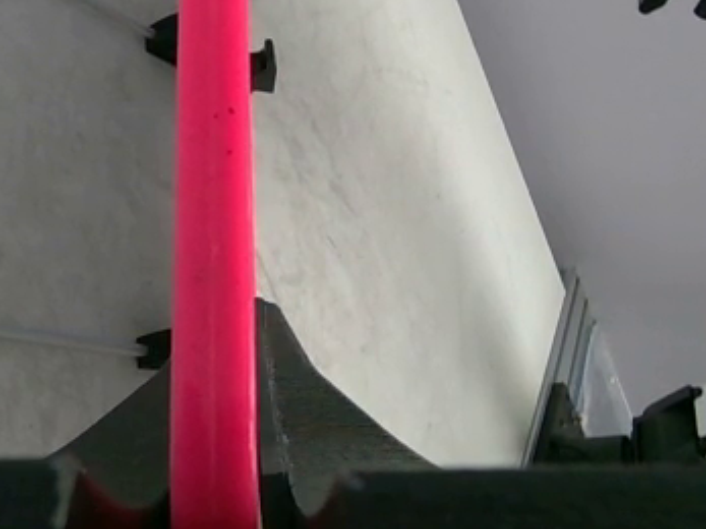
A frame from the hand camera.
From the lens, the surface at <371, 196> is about 0.538 meters away.
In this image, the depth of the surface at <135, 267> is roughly 0.323 meters.
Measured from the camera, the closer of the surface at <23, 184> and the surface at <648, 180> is the surface at <23, 184>.
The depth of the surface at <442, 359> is 0.583 meters.
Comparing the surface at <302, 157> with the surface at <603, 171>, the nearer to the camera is the surface at <302, 157>.
